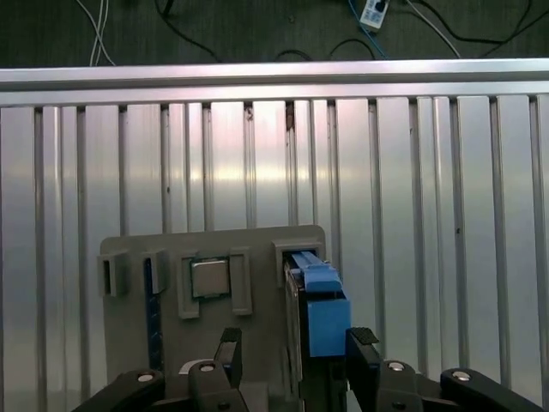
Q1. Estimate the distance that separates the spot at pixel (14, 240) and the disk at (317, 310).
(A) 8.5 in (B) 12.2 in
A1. B

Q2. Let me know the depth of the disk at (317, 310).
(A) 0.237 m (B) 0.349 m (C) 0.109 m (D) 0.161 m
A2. D

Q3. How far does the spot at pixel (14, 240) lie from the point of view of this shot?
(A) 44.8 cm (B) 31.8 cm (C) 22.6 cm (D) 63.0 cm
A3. B

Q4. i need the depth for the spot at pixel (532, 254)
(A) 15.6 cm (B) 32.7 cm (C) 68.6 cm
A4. B

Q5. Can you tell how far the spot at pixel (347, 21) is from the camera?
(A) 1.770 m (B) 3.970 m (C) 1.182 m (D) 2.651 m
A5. C

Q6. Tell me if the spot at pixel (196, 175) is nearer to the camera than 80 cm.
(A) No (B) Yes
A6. B

